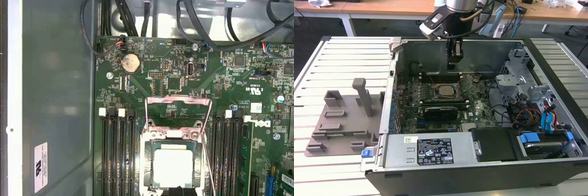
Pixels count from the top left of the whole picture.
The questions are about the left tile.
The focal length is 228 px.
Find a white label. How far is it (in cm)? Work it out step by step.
Location: (41, 167)
Edges: (41, 144), (41, 189)
Size in pixels = 189 - 144 = 45 px
True size ≈ 3.1 cm
Distance from the camera = focal length * true size / size in pixels = 228 * 3.1 / 45 = 15.7 cm
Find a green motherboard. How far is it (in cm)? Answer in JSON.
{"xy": [159, 81], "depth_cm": 26.3}
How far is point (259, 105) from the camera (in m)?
0.268
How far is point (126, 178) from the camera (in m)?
0.266
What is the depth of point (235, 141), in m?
0.265
